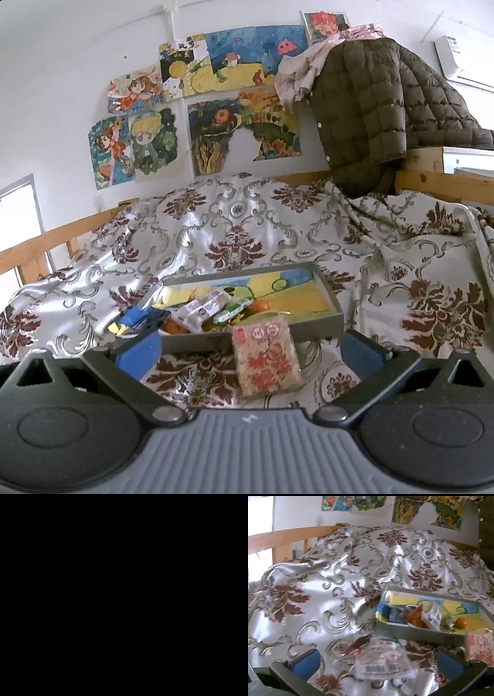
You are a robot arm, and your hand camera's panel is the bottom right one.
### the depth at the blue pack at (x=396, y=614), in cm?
approx. 43.5 cm

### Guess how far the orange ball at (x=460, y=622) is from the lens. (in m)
approx. 0.446 m

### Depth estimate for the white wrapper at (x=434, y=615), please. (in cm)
approx. 40.3 cm

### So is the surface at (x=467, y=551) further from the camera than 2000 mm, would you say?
no

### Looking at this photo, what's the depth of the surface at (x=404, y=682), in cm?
approx. 26.1 cm

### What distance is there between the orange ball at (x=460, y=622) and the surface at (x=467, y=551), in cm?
approx. 86.0 cm

